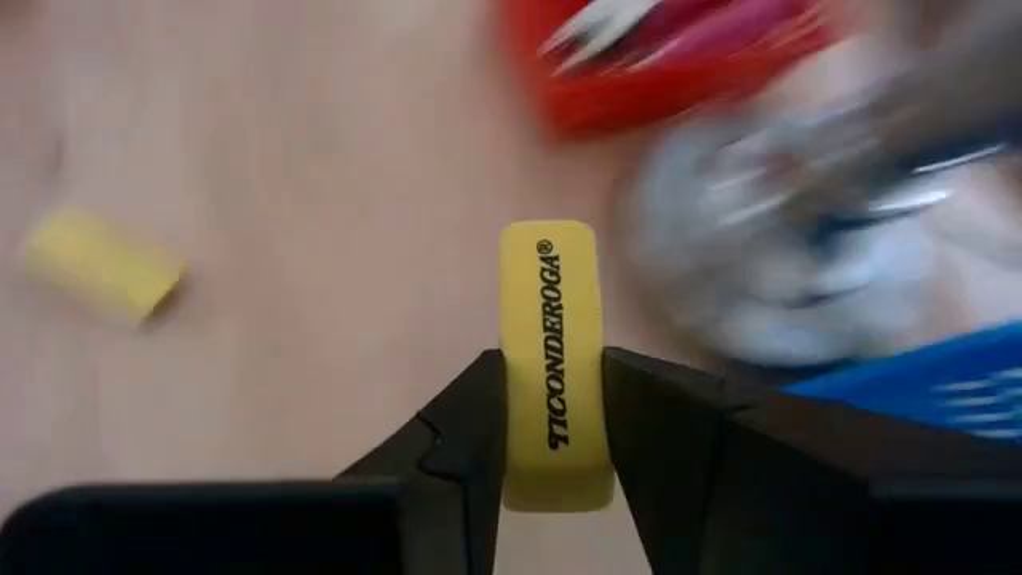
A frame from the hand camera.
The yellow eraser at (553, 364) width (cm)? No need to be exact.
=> 2 cm.
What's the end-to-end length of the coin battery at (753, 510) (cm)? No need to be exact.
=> Can't see any coin battery.
